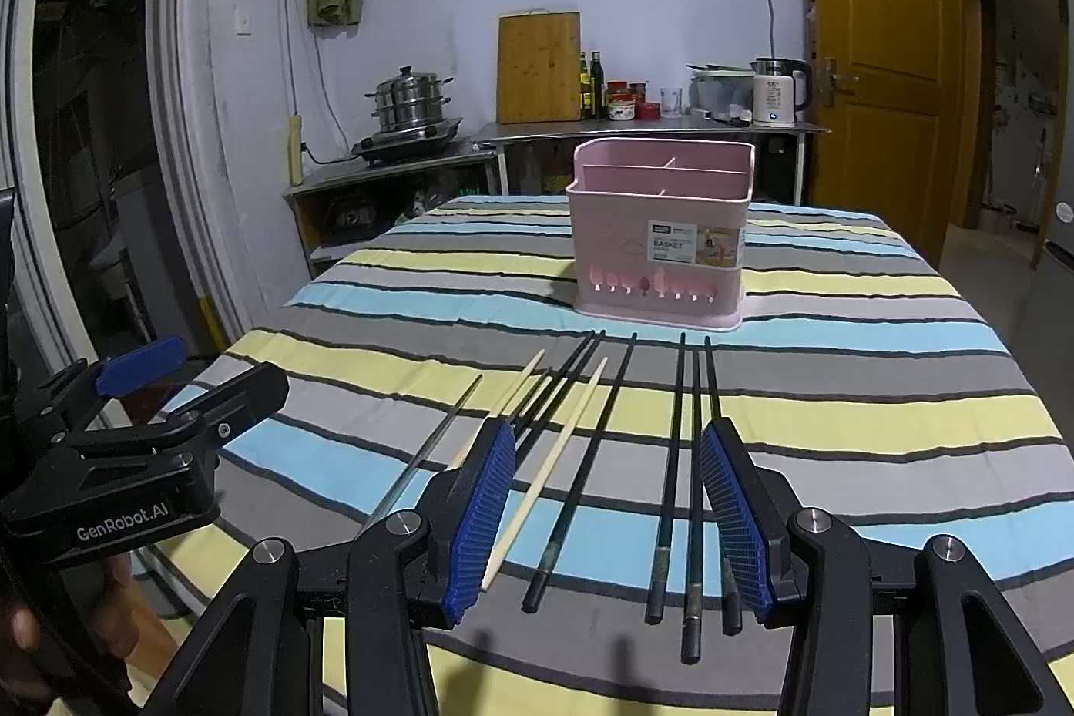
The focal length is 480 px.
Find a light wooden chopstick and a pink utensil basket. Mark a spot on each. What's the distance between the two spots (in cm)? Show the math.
Light wooden chopstick: at (570, 425), depth ≈ 29.1 cm
Pink utensil basket: at (656, 210), depth ≈ 35.1 cm
Gap in the image plane ≈ 15.9 cm
Depth gap = 35.1 - 29.1 = 6.0 cm
Total distance = √(gap in the image plane² + depth gap²) = √(15.9² + 6.0²) = 17.0 cm
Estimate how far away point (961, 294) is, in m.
1.814
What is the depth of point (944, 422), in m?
0.254
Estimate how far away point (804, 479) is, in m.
0.240
